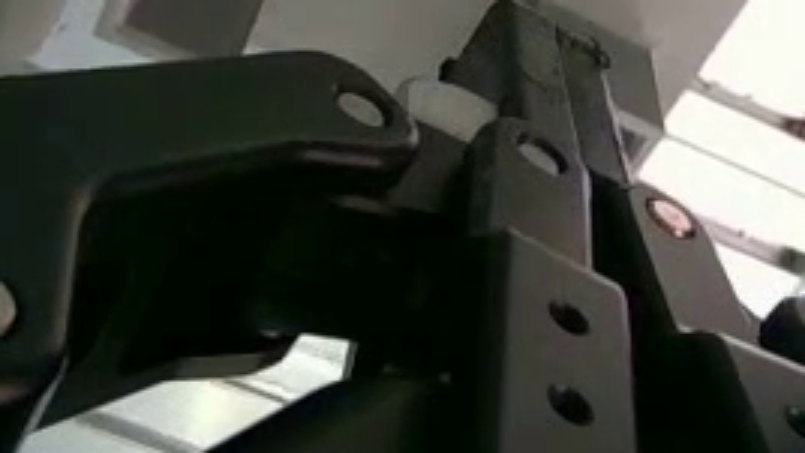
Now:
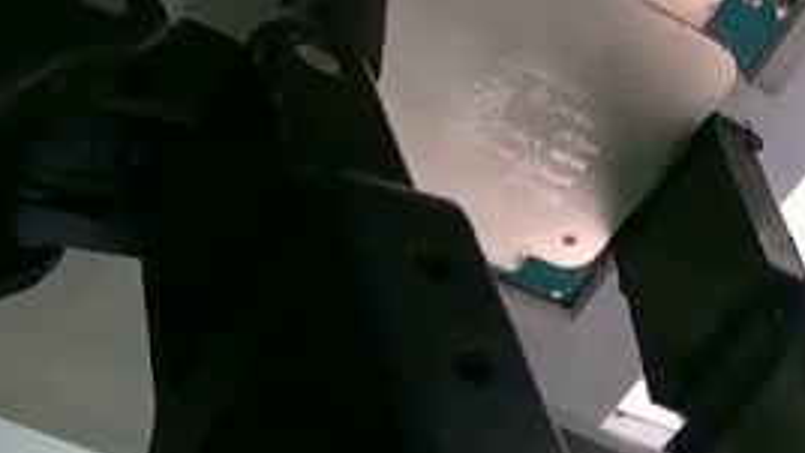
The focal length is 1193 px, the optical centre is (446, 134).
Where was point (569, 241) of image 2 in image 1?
out of view
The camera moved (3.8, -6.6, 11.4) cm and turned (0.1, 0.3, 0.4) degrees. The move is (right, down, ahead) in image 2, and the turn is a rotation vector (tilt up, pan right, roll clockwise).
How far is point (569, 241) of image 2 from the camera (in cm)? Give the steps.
Match in image 1: out of view, so can't triangulate
Depth: about 15.4 cm
